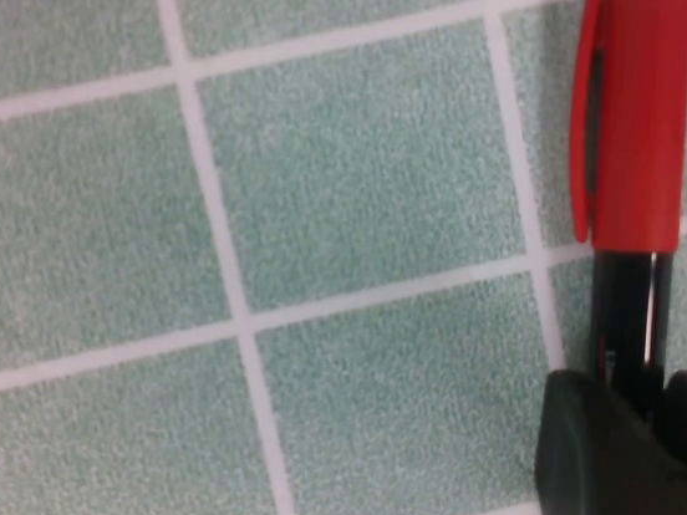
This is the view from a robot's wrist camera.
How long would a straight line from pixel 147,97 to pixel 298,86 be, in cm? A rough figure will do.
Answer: About 2 cm, straight-line.
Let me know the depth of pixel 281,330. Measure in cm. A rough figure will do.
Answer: I'd say 11 cm.
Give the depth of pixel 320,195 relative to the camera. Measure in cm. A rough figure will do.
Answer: It's roughly 11 cm from the lens.
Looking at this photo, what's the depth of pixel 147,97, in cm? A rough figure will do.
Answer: Maybe 11 cm.
